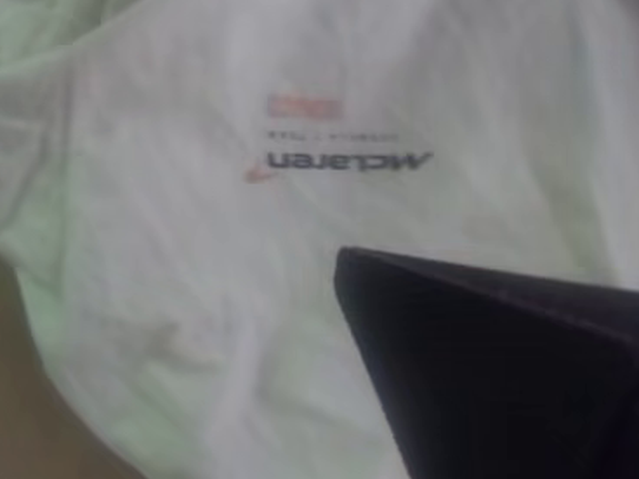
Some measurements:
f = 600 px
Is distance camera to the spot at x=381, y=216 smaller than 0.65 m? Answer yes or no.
yes
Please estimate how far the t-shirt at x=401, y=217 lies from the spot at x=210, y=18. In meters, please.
I get 0.124 m.
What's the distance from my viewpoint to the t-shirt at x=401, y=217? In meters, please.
It's roughly 0.274 m from the lens.
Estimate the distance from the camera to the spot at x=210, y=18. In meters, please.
The spot at x=210, y=18 sits about 0.241 m away.
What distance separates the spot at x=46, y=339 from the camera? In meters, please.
Around 0.230 m.
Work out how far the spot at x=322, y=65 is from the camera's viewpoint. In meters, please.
Depth: 0.263 m.
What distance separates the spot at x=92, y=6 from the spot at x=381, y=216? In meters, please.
Best guess: 0.164 m.
